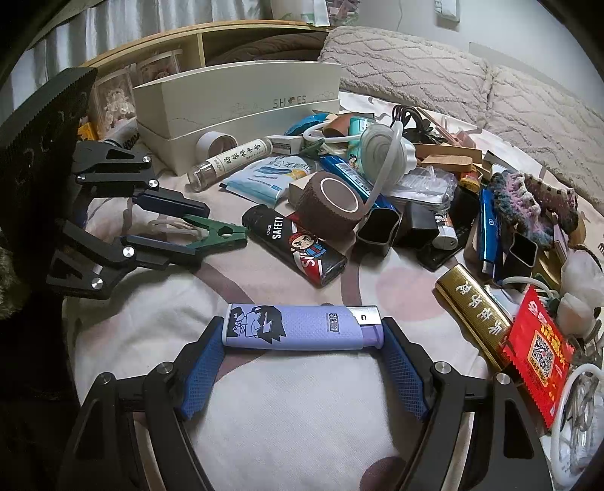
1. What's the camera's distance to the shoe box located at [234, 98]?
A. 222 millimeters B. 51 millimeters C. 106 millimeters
A
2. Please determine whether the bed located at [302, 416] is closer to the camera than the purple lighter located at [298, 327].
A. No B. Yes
B
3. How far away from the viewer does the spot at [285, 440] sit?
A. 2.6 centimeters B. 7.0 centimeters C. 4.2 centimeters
B
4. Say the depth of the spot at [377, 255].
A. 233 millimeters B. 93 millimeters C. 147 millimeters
C
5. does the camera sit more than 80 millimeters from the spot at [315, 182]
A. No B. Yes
B
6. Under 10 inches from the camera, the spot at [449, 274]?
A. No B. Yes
B
